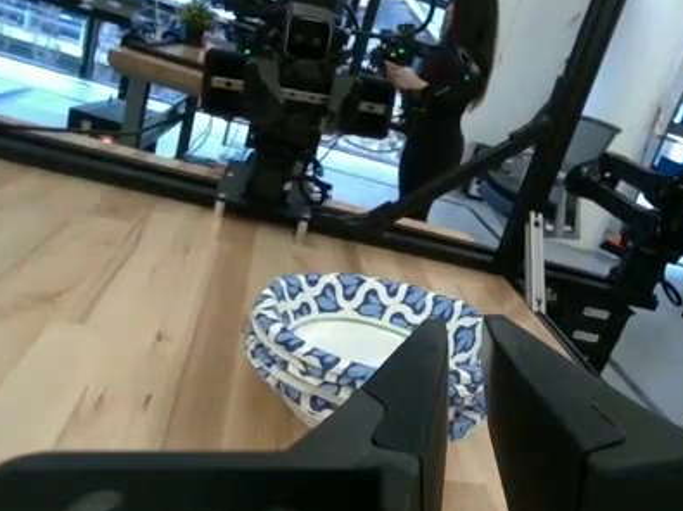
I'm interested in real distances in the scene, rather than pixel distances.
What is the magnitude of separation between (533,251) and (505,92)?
389.4 centimetres

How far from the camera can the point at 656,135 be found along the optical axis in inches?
163.79

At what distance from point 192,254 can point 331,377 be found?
31.9cm

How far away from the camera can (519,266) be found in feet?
2.61

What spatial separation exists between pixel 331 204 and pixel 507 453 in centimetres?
80.6

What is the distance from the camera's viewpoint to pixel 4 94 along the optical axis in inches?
153.54

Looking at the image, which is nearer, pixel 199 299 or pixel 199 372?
pixel 199 372

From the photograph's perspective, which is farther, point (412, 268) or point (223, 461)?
point (412, 268)

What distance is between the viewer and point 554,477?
6.5 cm

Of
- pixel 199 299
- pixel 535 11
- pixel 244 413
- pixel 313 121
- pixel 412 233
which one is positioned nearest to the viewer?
pixel 244 413

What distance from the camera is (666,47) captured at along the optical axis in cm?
398.5

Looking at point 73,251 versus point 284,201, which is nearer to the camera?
point 73,251

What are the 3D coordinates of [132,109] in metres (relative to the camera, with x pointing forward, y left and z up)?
(2.108, 0.746, 0.529)

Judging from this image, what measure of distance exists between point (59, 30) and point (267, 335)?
4.51 metres

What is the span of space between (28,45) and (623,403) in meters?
4.89

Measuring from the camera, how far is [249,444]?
0.36m

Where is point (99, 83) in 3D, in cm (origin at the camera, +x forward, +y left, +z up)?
(418.7, 171.0, 123.1)

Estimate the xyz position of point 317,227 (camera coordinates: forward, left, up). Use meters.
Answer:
(0.771, 0.030, 0.039)

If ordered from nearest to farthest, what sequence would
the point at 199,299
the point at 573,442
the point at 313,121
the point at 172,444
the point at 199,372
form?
1. the point at 573,442
2. the point at 172,444
3. the point at 199,372
4. the point at 199,299
5. the point at 313,121

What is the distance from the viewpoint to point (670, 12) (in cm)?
391.3

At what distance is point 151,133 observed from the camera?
8.219ft

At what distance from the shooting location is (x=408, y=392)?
0.235 feet

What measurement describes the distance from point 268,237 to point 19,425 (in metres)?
0.40
